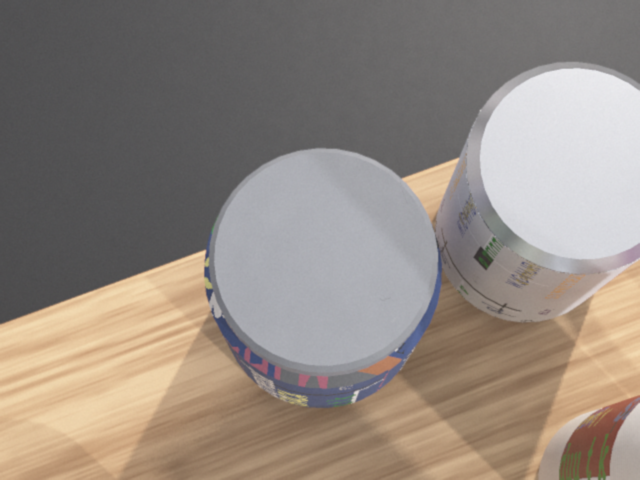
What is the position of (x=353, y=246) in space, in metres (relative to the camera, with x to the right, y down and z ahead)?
(0.011, 0.002, 0.376)

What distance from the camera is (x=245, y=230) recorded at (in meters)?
0.377

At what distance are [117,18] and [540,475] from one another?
0.882 meters

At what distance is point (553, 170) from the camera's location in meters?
0.378

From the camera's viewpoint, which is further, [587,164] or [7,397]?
[7,397]

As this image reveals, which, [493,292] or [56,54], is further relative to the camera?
[56,54]

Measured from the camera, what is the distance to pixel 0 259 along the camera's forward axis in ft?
3.800

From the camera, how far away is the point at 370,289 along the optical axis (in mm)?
372

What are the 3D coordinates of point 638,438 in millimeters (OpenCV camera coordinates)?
(92, 57, 329)

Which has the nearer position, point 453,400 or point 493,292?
point 493,292

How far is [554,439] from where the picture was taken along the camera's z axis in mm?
458

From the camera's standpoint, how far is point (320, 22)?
1218 mm

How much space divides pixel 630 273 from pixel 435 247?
0.141 meters

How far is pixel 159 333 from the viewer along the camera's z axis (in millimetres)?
475

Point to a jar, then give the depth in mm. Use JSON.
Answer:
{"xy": [322, 276], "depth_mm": 373}

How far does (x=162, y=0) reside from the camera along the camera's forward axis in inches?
48.15

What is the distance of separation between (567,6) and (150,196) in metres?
0.488

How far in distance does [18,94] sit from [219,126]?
0.703ft
